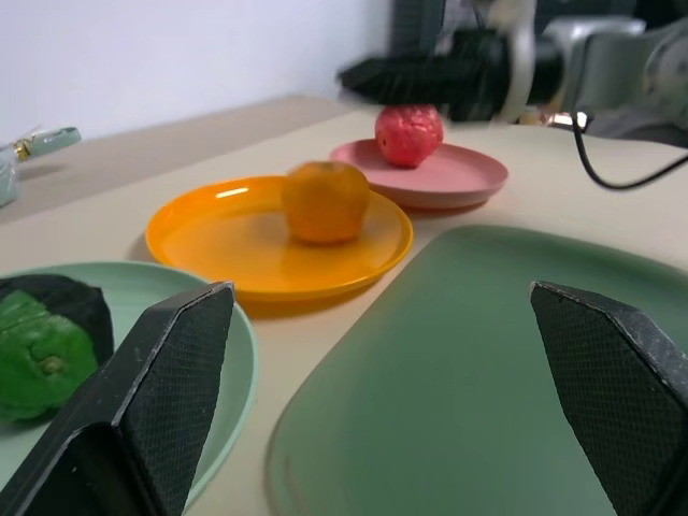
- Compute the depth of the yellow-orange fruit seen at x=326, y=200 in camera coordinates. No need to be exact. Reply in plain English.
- Around 12 inches.
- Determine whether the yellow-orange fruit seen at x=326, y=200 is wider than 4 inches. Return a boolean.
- False
